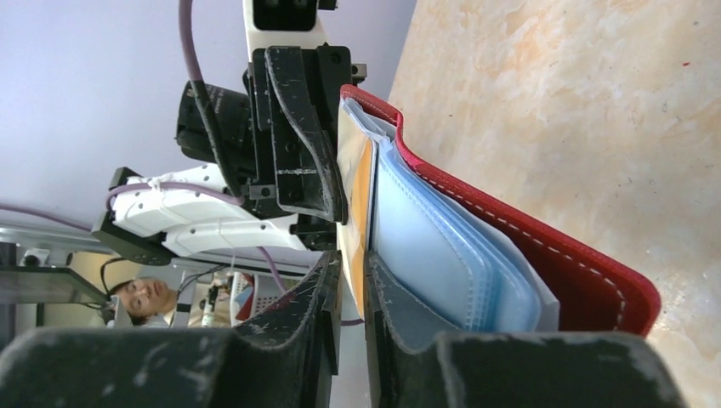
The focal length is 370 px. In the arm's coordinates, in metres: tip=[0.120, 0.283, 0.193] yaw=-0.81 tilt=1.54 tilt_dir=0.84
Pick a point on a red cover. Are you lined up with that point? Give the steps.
Red cover: at (609, 297)
Where the gripper would land, going straight down: (663, 312)
Gap right in the picture ≈ 0.076 m (as if seen from straight overhead; perspective puts the point's pixel left of the landing spot)
Gap up in the picture ≈ -0.041 m (as if seen from straight overhead; perspective puts the point's pixel above the landing spot)
Picture right, in the arm's axes = (cos(yaw), sin(yaw)) = (cos(-0.81), sin(-0.81)) = (0.689, -0.724)
Picture up, in the arm's axes = (-sin(yaw), cos(yaw)) = (0.724, 0.689)
Move = gap right * picture right + gap up * picture up = 0.076 * (0.689, -0.724) + (-0.041) * (0.724, 0.689) = (0.023, -0.083) m
New position = tip + move = (0.120, 0.283) + (0.023, -0.083) = (0.143, 0.200) m
Distance to move = sqrt(0.023^2 + (-0.083)^2) = 0.086 m
Lined up (within 0.02 m)? 0.086 >= 0.02, so no
